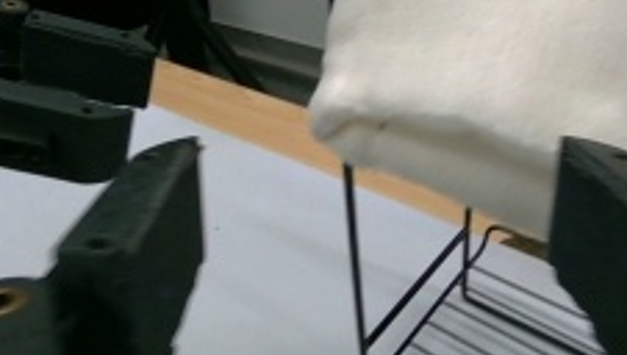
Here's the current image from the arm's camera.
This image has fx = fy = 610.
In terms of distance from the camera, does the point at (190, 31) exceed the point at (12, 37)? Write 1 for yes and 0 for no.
1
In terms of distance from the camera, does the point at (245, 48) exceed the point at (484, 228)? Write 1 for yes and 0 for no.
1
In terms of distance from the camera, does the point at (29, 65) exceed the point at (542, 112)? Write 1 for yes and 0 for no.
1
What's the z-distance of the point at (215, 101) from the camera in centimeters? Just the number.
66.2
